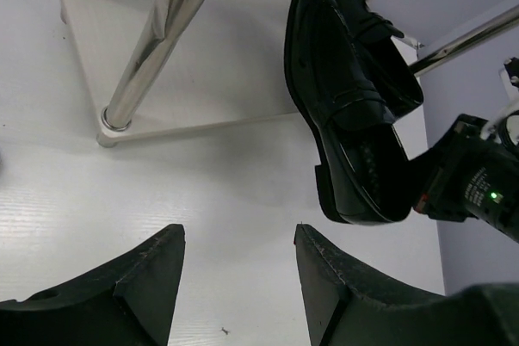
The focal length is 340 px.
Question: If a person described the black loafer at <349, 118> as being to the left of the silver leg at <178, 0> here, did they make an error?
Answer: yes

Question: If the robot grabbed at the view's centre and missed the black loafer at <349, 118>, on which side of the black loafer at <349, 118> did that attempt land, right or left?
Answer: left

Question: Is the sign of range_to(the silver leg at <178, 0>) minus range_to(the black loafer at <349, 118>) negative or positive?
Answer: negative

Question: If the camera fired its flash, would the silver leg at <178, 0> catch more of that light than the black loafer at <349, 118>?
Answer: yes

